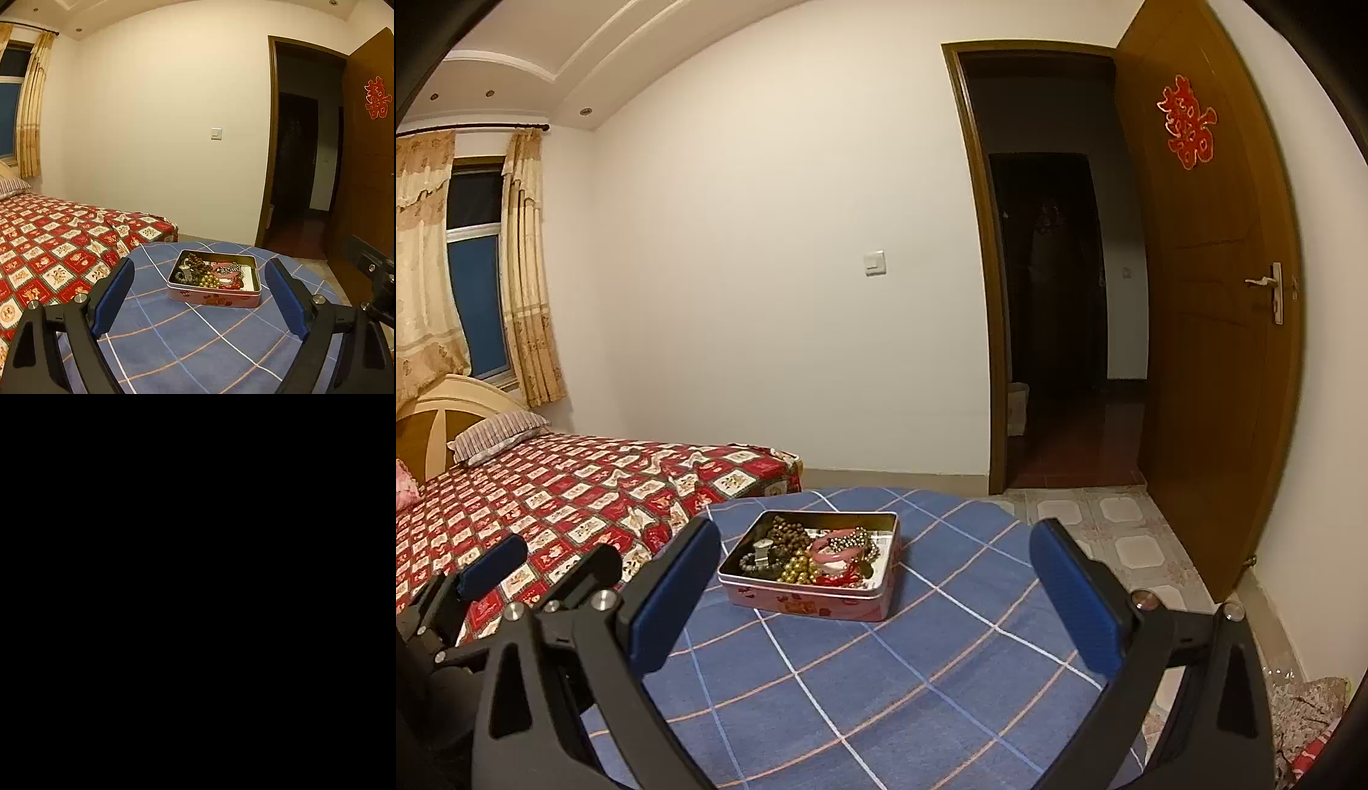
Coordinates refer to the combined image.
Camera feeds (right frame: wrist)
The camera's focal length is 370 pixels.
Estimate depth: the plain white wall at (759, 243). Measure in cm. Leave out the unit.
154.4
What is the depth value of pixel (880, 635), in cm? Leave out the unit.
33.2
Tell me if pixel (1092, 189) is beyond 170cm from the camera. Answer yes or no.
Yes
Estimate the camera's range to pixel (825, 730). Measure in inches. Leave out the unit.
8.9
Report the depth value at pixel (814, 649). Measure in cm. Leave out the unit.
32.1
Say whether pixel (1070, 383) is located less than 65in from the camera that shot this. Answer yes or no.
No
